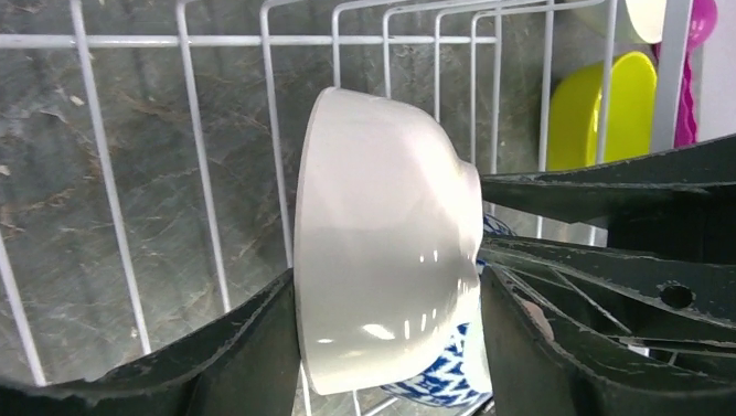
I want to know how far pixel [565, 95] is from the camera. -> The distance between the camera and pixel [565, 95] comes out to 12 in.
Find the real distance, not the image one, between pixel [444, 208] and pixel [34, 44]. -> The distance separating pixel [444, 208] and pixel [34, 44] is roughly 5 in.
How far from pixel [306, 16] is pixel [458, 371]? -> distance from pixel [458, 371] to pixel [306, 16] is roughly 7 in
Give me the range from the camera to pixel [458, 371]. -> The scene depth at pixel [458, 371] is 8 in.
